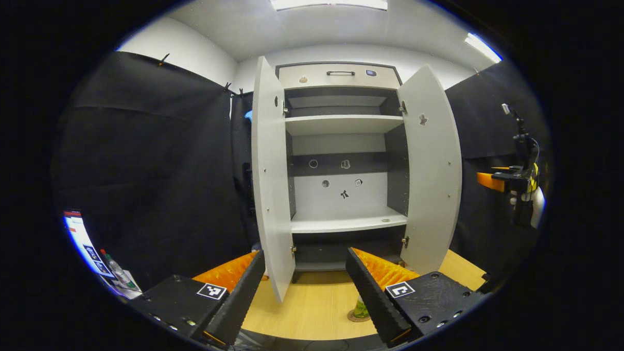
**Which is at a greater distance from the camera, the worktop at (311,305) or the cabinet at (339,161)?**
The cabinet.

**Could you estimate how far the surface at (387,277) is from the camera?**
8.6 centimetres.

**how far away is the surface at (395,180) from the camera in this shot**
69.6 centimetres.

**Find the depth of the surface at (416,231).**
46.6 centimetres.

